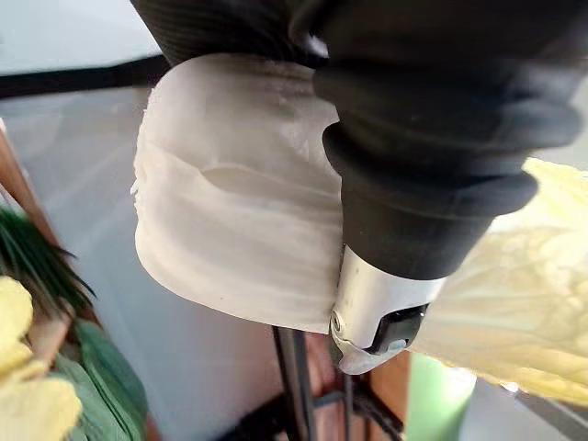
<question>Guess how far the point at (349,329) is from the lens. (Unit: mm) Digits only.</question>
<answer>110</answer>
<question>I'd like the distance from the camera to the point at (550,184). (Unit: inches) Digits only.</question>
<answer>4.5</answer>
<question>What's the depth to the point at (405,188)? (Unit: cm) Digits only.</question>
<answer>7.1</answer>
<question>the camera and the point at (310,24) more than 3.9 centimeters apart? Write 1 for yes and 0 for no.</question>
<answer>1</answer>
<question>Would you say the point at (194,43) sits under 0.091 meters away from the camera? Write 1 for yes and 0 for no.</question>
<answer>0</answer>
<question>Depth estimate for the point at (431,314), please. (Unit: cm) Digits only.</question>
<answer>12.1</answer>
